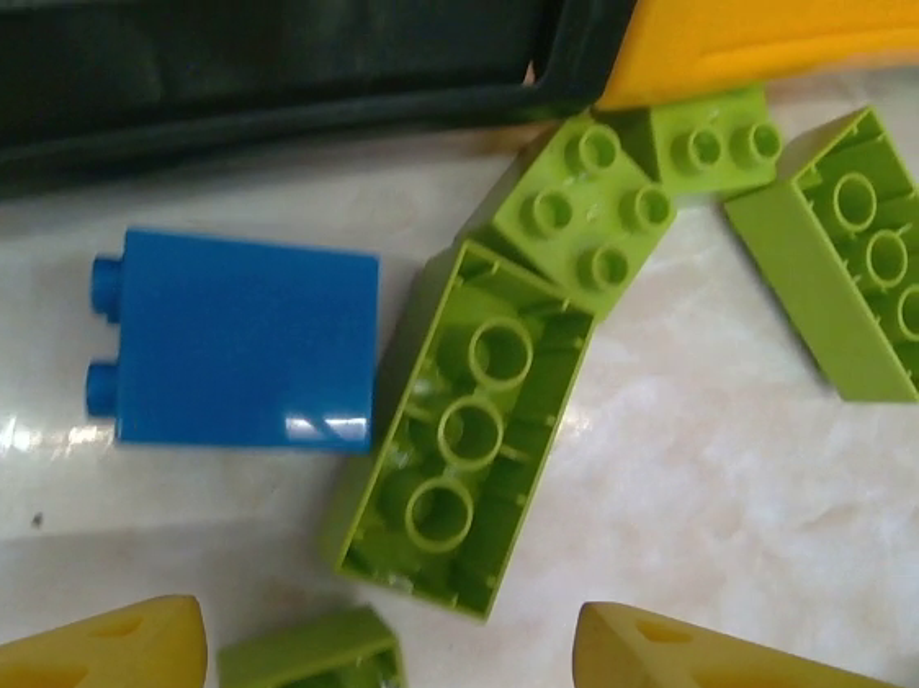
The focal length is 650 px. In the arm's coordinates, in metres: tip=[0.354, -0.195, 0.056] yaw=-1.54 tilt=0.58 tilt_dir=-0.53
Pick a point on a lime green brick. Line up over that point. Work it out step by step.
Lime green brick: at (481, 360)
Where the gripper would land: (324, 568)
Gap right in the picture: about 0.028 m
Gap up in the picture: about 0.043 m
Picture right, in the arm's axes = (cos(yaw), sin(yaw)) = (cos(-1.54), sin(-1.54)) = (0.031, -1.000)
Picture up, in the arm's axes = (-sin(yaw), cos(yaw)) = (1.000, 0.031)
Move = gap right * picture right + gap up * picture up = 0.028 * (0.031, -1.000) + 0.043 * (1.000, 0.031) = (0.044, -0.027) m
Target = tip + move = (0.354, -0.195) + (0.044, -0.027) = (0.398, -0.222) m
Length of the move = sqrt(0.044^2 + (-0.027)^2) = 0.052 m
Lined up already (within 0.02 m)? 0.052 >= 0.02, so no
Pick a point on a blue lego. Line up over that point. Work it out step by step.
Blue lego: at (249, 339)
Where the gripper would land: (324, 568)
Gap right in the picture: about -0.020 m
Gap up in the picture: about 0.043 m
Picture right, in the arm's axes = (cos(yaw), sin(yaw)) = (cos(-1.54), sin(-1.54)) = (0.031, -1.000)
Picture up, in the arm's axes = (-sin(yaw), cos(yaw)) = (1.000, 0.031)
Move = gap right * picture right + gap up * picture up = -0.020 * (0.031, -1.000) + 0.043 * (1.000, 0.031) = (0.042, 0.021) m
Target = tip + move = (0.354, -0.195) + (0.042, 0.021) = (0.396, -0.174) m
Length of the move = sqrt(0.042^2 + 0.021^2) = 0.047 m
Lined up already (within 0.02 m)? 0.047 >= 0.02, so no
